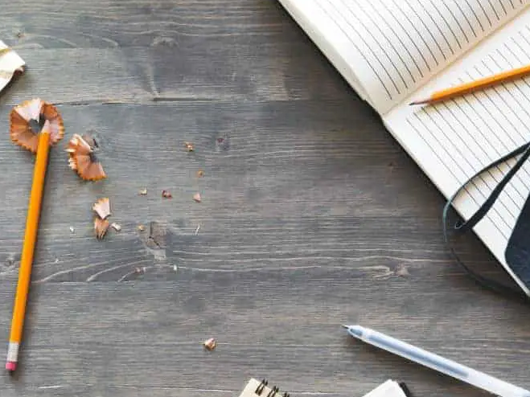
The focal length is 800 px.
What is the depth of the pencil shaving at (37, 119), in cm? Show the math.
Opposite edges: (9, 127), (64, 127)
True size parallel to the image plane: about 5.6 cm
Apparent size = 64 - 9 = 55 px
Distance from the camera = focal length * true size / apparent size = 800 * 5.6 / 55 = 81.5 cm
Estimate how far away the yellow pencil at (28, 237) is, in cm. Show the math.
Opposite edges: (46, 130), (9, 370)
True size parallel to the image plane: about 23.8 cm
Apparent size = sqrt((46 - 9)^2 + (370 - 130)^2) = 243 px
Distance from the camera = focal length * true size / apparent size = 800 * 23.8 / 243 = 78.4 cm
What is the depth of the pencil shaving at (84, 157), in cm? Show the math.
Opposite edges: (74, 134), (91, 181)
True size parallel to the image plane: about 5.0 cm
Apparent size = sqrt((91 - 74)^2 + (181 - 134)^2) = 50 px
Distance from the camera = focal length * true size / apparent size = 800 * 5.0 / 50 = 80.0 cm
